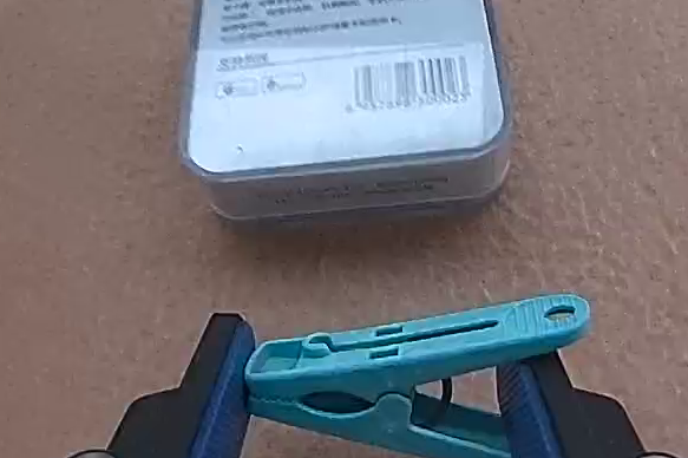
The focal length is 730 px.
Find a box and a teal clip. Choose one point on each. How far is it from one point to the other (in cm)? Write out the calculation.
Box: at (346, 79), depth ~ 15.1 cm
Teal clip: at (353, 384), depth ~ 10.1 cm
Gap in the image plane ~ 4.8 cm
Depth gap = 15.1 - 10.1 = 5.0 cm
Distance = sqrt(gap in the image plane**2 + depth gap**2) = sqrt(4.8**2 + 5.0**2) = 6.9 cm
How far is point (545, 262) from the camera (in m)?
0.152
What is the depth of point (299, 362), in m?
0.104
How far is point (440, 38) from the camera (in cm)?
15.4
